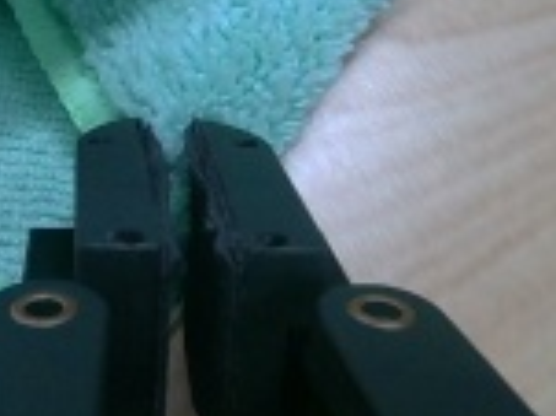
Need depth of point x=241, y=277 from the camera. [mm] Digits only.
77
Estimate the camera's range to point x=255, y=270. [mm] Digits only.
77
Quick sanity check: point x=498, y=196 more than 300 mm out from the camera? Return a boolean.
False
